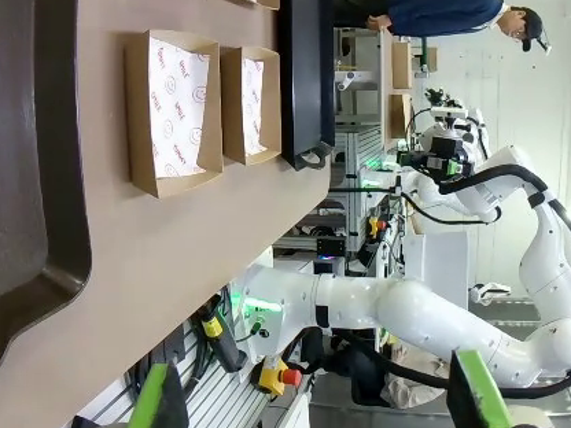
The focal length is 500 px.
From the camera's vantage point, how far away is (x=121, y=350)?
41.7 centimetres

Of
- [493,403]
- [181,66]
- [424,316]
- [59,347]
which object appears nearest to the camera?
[493,403]

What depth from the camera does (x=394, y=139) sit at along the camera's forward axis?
2565 millimetres

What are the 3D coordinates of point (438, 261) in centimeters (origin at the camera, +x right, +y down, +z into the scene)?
(82.6, 26.0, 260.1)

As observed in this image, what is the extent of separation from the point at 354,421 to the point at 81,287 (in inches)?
172.77

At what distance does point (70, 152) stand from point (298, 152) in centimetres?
55.4

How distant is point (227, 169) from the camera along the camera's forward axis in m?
0.634

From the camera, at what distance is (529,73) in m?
4.222

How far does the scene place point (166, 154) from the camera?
1.592ft

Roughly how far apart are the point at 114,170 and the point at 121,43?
0.369 feet

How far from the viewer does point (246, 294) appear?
1.017 meters

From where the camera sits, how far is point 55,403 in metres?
0.330

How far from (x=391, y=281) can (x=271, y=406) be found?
1.596 ft

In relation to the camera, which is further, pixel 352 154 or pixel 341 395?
pixel 341 395

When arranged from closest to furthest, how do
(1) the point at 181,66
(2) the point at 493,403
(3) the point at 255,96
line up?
(2) the point at 493,403 < (1) the point at 181,66 < (3) the point at 255,96

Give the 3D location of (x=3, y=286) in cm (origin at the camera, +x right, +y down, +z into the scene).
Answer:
(-18.6, 4.7, 28.9)

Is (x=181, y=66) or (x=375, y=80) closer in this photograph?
(x=181, y=66)

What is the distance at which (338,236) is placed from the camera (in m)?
2.683

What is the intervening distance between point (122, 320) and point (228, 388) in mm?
609

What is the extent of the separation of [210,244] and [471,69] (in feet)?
14.665

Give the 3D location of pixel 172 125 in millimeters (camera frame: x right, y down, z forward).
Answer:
(-117, -90, 497)

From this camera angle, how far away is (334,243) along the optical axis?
106.28 inches

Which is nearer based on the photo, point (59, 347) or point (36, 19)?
point (36, 19)
